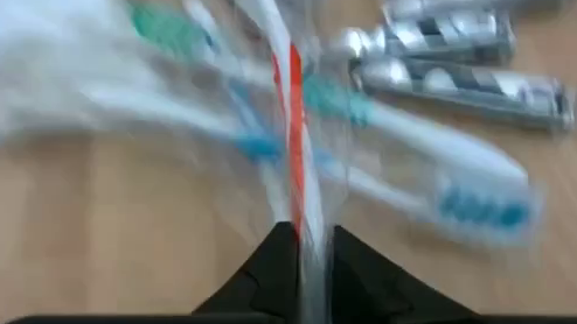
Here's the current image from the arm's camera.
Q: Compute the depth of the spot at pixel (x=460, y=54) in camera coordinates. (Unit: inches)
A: 6.3
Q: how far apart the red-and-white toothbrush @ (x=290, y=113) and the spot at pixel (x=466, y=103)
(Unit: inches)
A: 2.8
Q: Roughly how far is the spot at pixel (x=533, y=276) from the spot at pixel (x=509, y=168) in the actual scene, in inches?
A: 1.5
